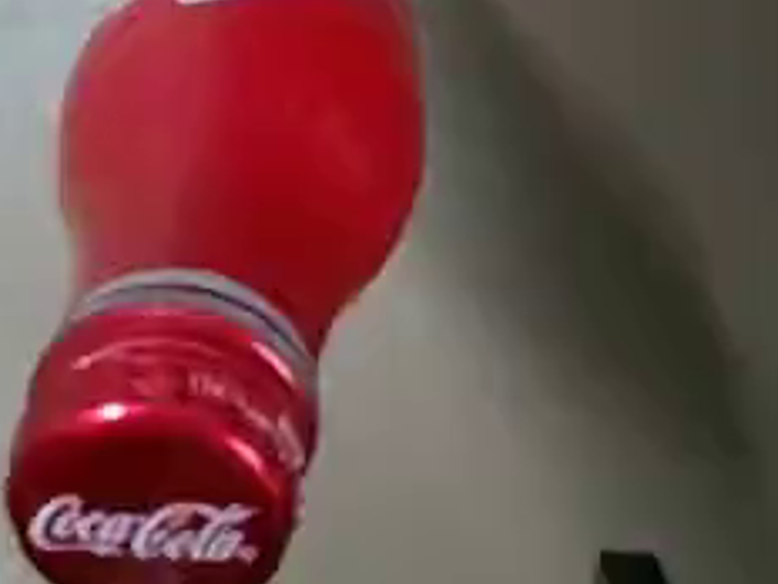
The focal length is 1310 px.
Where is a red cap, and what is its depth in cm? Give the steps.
Position in the image: (169, 407)
Endpoints: (22, 425), (300, 485)
Size in pixels = √((300 - 22)² + (485 - 425)²) = 284 px
Actual size ≈ 2.6 cm
Depth = focal length × actual size / size in pixels = 1310 × 2.6 / 284 = 12.0 cm
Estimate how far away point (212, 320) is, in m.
0.126
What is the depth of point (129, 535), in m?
0.118
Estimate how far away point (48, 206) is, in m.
0.316
